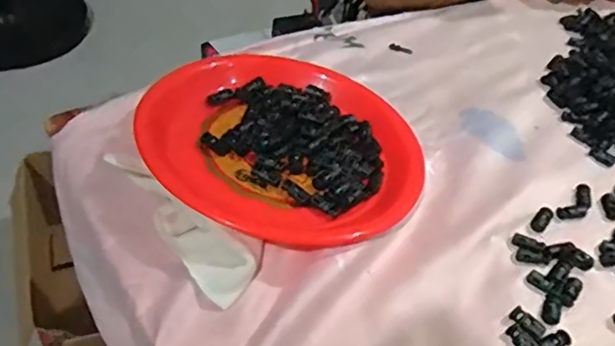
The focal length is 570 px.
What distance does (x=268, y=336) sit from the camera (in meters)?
0.395

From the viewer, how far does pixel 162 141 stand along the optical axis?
1.563 ft

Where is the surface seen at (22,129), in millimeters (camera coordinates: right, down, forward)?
(-758, -114, 1505)

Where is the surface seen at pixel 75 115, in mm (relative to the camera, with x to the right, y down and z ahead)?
(-218, -54, 532)

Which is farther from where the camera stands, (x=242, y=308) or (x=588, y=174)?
(x=588, y=174)

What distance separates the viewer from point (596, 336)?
0.439 meters

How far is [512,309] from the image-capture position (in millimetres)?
447

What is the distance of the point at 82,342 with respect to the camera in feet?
2.361

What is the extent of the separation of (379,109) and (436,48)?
0.180 metres

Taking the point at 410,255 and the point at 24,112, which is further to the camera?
the point at 24,112

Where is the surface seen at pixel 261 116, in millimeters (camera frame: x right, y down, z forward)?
(-44, -53, 539)

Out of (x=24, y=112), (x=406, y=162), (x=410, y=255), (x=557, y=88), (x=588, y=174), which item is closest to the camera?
(x=410, y=255)

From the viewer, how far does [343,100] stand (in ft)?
1.937

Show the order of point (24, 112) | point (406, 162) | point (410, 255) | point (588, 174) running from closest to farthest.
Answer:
point (410, 255), point (406, 162), point (588, 174), point (24, 112)

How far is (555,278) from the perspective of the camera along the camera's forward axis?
47.1 centimetres

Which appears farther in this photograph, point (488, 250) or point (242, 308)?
point (488, 250)

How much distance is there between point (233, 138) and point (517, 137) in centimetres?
30.1

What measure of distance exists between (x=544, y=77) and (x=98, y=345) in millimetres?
643

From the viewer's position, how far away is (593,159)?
1.947 feet

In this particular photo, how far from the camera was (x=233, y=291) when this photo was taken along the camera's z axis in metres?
0.425

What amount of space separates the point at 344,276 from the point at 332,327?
0.043 meters

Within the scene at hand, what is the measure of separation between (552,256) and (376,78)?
270 millimetres

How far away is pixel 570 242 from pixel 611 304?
61mm
